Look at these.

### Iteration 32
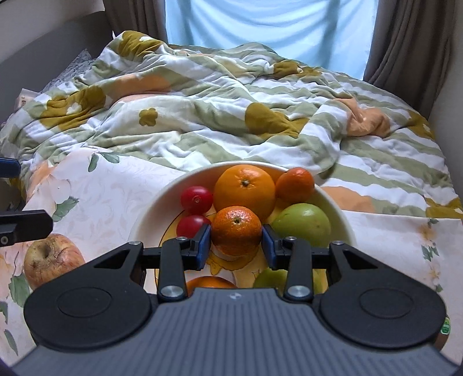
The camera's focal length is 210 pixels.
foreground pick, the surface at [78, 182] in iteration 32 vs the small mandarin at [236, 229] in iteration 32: the small mandarin at [236, 229] in iteration 32

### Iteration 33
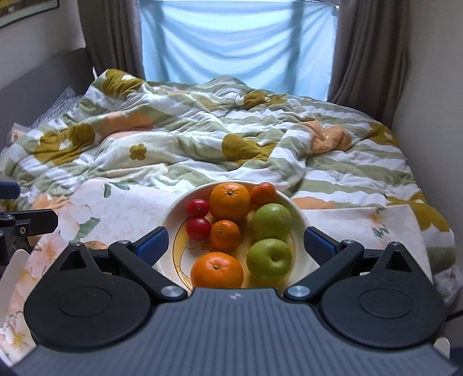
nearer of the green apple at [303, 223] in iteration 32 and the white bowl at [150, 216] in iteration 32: the green apple
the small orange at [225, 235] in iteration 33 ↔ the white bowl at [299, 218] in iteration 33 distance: 10.0 cm
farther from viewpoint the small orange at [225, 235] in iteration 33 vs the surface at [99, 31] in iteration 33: the surface at [99, 31] in iteration 33
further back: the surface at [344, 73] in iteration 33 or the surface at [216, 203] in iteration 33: the surface at [344, 73] in iteration 33
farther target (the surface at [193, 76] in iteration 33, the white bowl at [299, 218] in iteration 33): the surface at [193, 76] in iteration 33
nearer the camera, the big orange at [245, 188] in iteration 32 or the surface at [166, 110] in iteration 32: the big orange at [245, 188] in iteration 32
